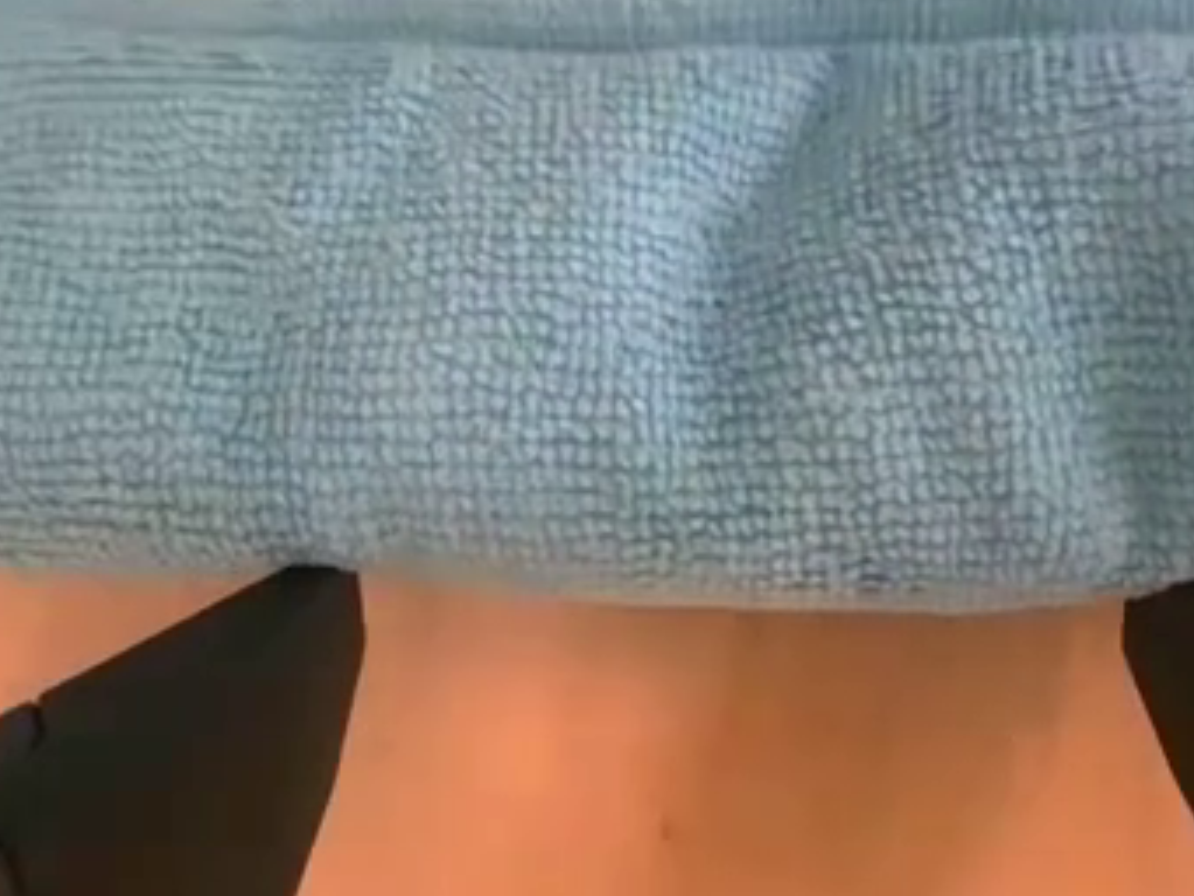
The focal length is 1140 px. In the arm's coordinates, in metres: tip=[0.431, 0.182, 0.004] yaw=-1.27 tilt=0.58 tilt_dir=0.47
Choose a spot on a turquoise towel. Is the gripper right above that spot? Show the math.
Turquoise towel: pixel (299, 208)
Where the gripper would land: (786, 610)
Error right in the picture ~ -0.042 m
Error up in the picture ~ 0.034 m
Picture right, in the arm's axes = (cos(yaw), sin(yaw)) = (cos(-1.27), sin(-1.27)) = (0.296, -0.955)
Picture up, in the arm's axes = (-sin(yaw), cos(yaw)) = (0.955, 0.296)
Move = error right * picture right + error up * picture up = -0.042 * (0.296, -0.955) + 0.034 * (0.955, 0.296) = (0.020, 0.050) m
New position = tip + move = (0.431, 0.182) + (0.020, 0.050) = (0.451, 0.232) m
Length of the move = sqrt(0.020**2 + 0.050**2) = 0.054 m
Lined up (within 0.02 m)? 0.054 >= 0.02, so no
